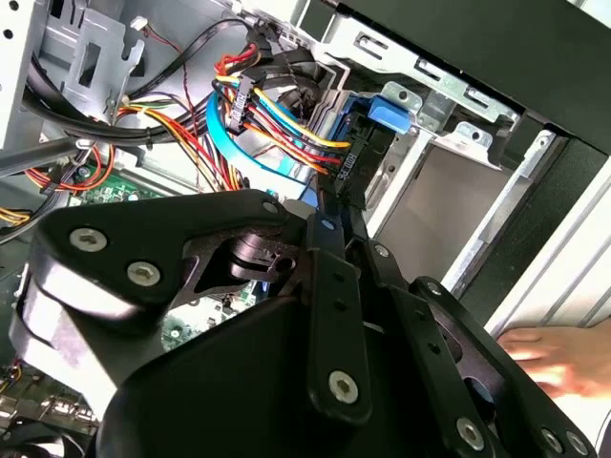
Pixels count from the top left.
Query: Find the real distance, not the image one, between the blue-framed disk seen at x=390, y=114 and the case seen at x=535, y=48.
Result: The real-world distance between the blue-framed disk seen at x=390, y=114 and the case seen at x=535, y=48 is approximately 55 millimetres.
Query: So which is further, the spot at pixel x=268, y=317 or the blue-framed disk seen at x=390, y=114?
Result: Measured from the camera, the farther of the spot at pixel x=268, y=317 and the blue-framed disk seen at x=390, y=114 is the blue-framed disk seen at x=390, y=114.
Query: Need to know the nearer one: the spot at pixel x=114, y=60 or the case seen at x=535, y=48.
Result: Of the spot at pixel x=114, y=60 and the case seen at x=535, y=48, the shallower in depth is the case seen at x=535, y=48.
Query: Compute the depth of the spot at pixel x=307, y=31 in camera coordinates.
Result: The spot at pixel x=307, y=31 appears at a camera distance of 136 millimetres.
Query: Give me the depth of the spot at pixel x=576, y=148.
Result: The camera sees the spot at pixel x=576, y=148 at a depth of 148 millimetres.
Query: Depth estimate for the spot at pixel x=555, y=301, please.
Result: The spot at pixel x=555, y=301 is at a depth of 378 millimetres.
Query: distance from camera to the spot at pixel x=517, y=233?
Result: Relative to the camera, the spot at pixel x=517, y=233 sits at a depth of 159 millimetres.
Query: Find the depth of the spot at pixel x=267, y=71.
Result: The camera is separated from the spot at pixel x=267, y=71 by 230 millimetres.
